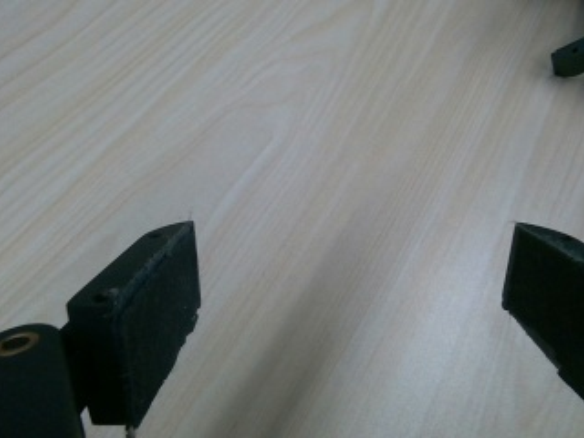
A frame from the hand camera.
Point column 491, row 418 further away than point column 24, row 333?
Yep
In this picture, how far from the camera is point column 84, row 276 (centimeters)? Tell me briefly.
That's 17.0 cm.
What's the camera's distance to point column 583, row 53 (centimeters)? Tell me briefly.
It's about 21.2 cm away.
